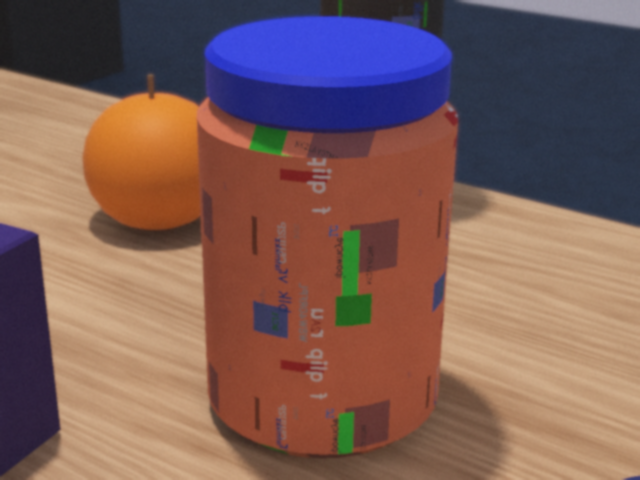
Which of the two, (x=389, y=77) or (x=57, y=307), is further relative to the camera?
(x=57, y=307)

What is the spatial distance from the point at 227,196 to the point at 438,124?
0.199 feet

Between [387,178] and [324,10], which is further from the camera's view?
[324,10]

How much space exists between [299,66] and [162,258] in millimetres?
183

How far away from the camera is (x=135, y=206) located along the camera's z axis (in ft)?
1.414

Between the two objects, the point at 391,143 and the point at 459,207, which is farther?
the point at 459,207

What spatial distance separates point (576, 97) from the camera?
12.265ft

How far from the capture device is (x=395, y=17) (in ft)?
1.382

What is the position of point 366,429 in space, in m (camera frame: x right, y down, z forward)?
(0.014, 0.055, 0.303)

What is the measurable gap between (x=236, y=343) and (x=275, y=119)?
0.232 ft

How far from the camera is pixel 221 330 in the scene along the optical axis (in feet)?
0.997

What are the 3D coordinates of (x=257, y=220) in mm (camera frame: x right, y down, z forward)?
(-17, -5, 277)

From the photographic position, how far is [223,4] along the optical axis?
502.6 centimetres

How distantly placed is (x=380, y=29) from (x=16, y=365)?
0.144 metres

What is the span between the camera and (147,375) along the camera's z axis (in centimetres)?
35.2

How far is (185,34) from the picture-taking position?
14.729 ft

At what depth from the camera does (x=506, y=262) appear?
0.433 m
